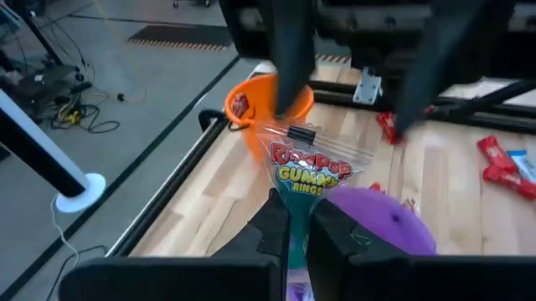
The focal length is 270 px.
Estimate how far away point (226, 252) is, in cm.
6.0
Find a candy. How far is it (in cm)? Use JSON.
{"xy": [494, 153], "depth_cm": 50.8}
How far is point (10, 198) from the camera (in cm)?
179.7
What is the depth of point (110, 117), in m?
2.306
